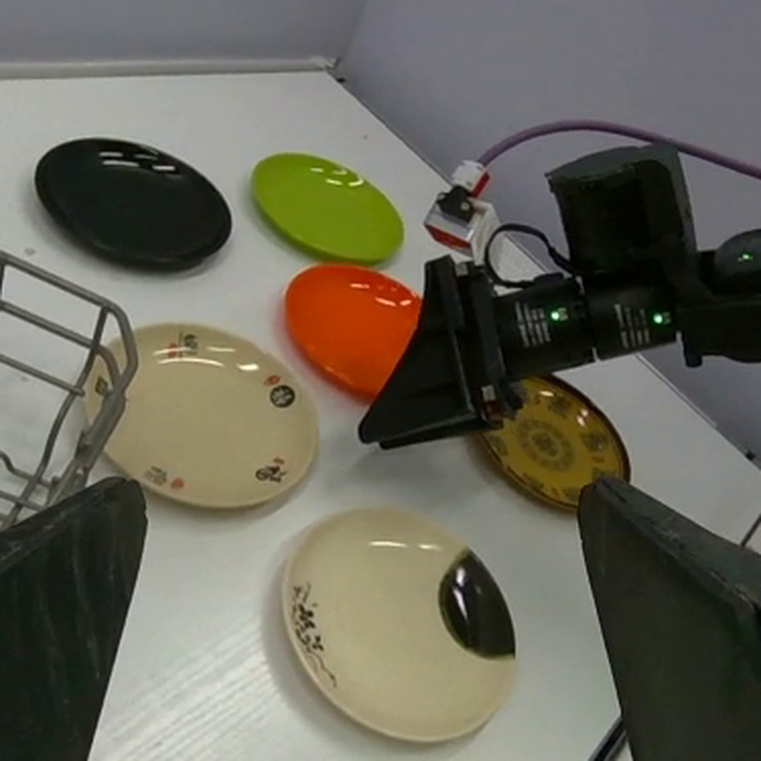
Input: With x growing to the right, is centre_x minus the black plate at <139, 205>'s x greater than zero?
Output: Yes
Input: In a left-right mirrored copy of this photo, which side shows the black plate at <139, 205>, right or left?
Output: Right
